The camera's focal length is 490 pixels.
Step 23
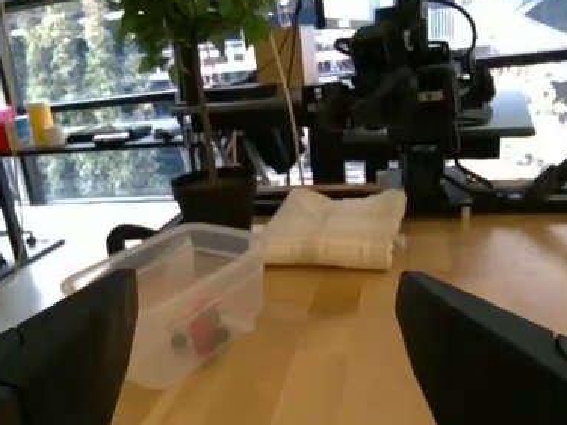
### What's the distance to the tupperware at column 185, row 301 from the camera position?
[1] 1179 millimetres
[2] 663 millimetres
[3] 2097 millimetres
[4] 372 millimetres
4

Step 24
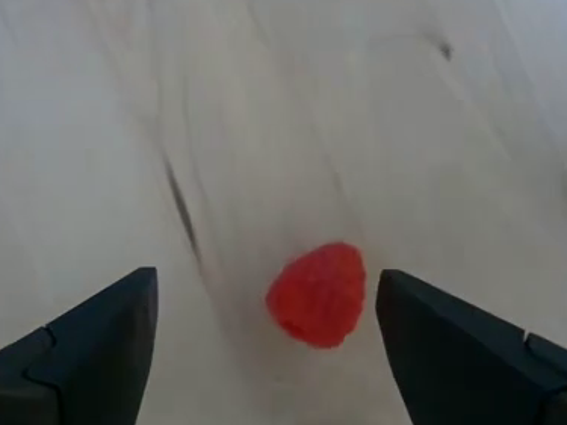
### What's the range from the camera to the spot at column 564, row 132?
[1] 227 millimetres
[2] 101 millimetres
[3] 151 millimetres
3

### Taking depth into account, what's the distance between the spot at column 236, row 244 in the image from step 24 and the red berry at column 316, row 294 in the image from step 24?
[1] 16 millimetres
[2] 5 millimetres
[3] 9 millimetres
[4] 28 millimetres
4

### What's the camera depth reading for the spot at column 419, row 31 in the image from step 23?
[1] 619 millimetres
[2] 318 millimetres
1

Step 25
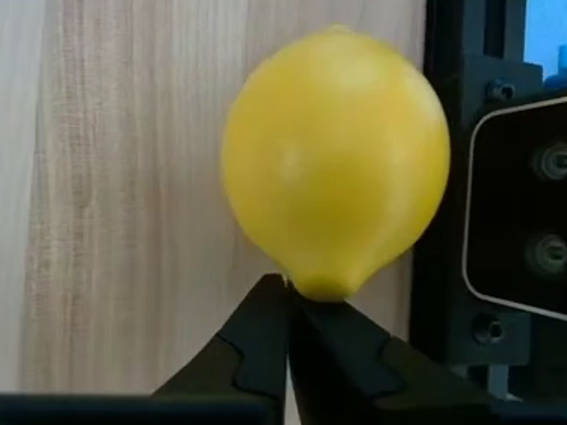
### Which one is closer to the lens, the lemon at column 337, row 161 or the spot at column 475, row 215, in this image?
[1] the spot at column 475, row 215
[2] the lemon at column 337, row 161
2

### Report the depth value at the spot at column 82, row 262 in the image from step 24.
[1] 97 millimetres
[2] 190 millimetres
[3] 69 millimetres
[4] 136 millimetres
4

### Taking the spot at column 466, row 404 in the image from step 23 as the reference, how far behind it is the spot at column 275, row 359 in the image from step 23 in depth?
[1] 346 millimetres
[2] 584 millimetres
1

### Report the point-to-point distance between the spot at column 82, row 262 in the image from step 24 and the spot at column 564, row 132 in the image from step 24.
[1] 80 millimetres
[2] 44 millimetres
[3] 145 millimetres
3

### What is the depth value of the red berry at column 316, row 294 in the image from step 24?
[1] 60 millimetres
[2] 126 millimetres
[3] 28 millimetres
2

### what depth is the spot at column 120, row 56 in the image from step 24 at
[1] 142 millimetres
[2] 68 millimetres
1

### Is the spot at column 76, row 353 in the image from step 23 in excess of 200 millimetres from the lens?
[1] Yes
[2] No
2

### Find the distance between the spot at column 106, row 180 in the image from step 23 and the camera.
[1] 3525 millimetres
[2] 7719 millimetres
1

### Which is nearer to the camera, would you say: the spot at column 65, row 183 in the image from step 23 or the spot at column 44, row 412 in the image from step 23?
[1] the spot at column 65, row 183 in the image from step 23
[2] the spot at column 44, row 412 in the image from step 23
2

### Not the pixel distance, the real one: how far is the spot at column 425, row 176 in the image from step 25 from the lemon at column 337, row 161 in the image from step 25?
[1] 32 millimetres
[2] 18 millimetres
2

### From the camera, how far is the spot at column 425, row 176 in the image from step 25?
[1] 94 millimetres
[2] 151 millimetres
1

